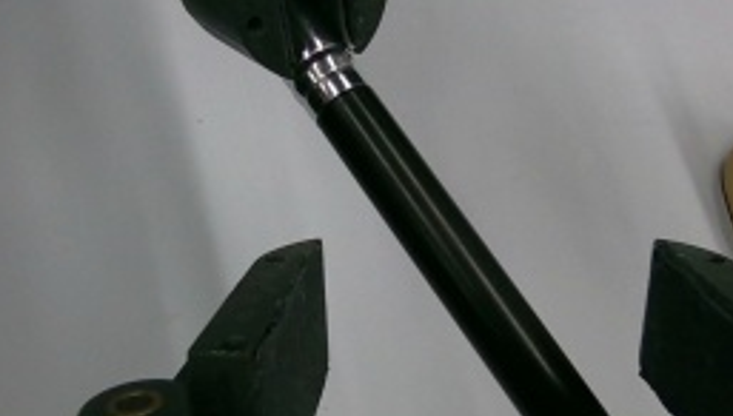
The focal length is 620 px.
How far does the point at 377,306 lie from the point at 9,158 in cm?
11.6

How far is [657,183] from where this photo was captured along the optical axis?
25.8cm

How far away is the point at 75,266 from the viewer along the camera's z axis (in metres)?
0.183

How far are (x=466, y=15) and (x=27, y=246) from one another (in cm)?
18.1

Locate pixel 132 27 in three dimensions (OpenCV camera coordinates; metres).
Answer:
(-0.075, -0.059, 0.215)

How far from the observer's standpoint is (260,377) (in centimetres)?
7.0

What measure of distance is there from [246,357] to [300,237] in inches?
5.36

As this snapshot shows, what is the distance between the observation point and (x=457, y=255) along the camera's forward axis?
0.337 ft

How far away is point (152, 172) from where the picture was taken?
0.652 feet

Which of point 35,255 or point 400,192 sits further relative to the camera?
point 35,255

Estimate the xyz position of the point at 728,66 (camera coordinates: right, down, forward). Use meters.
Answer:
(0.183, -0.072, 0.299)

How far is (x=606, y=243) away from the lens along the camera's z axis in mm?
239

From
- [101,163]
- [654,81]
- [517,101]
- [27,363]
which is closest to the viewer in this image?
[27,363]

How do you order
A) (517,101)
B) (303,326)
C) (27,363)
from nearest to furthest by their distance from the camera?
1. (303,326)
2. (27,363)
3. (517,101)

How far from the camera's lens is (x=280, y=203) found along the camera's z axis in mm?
207

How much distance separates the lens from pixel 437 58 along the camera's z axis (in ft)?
0.810

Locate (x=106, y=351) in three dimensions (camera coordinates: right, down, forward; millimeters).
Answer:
(-71, 40, 177)

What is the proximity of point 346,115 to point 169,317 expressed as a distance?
10.3 cm

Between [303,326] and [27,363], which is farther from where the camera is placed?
[27,363]

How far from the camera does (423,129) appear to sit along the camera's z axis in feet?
0.765

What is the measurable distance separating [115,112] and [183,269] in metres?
0.054

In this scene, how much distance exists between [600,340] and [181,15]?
188mm
